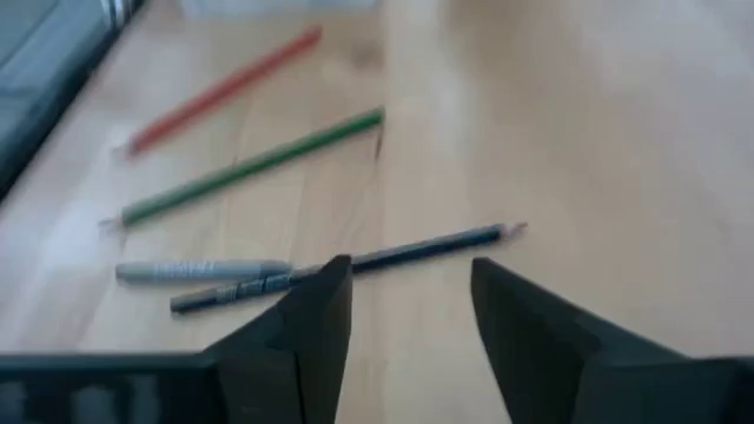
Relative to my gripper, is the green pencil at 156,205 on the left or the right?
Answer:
Left, as far as I can tell.
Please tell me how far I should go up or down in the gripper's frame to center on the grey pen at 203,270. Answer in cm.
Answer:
Move the gripper 3.9cm down.
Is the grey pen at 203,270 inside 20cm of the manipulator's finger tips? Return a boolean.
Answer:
true
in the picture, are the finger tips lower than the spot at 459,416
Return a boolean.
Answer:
False.
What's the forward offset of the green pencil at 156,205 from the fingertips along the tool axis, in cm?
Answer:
Around 11.1cm to go.
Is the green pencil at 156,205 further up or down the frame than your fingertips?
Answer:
In the frame, the green pencil at 156,205 appears further up.
